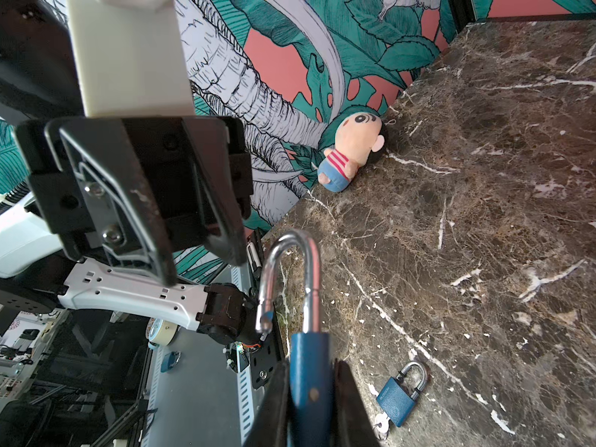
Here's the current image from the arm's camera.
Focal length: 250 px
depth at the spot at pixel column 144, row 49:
11.9 cm.
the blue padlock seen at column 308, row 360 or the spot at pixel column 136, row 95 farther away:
The spot at pixel column 136, row 95.
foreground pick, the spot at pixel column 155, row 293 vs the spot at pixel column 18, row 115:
The spot at pixel column 18, row 115.
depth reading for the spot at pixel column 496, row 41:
48.3 cm.
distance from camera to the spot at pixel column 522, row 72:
41.0 cm.
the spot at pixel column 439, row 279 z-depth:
34.1 cm.
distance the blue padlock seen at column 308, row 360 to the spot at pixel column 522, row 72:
57.2 cm.
